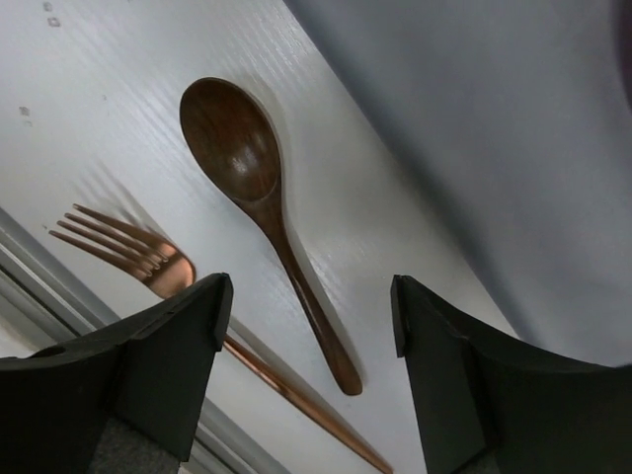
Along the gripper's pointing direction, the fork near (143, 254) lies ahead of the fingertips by 0.025 metres.
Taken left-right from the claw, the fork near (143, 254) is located 0.077 metres left.
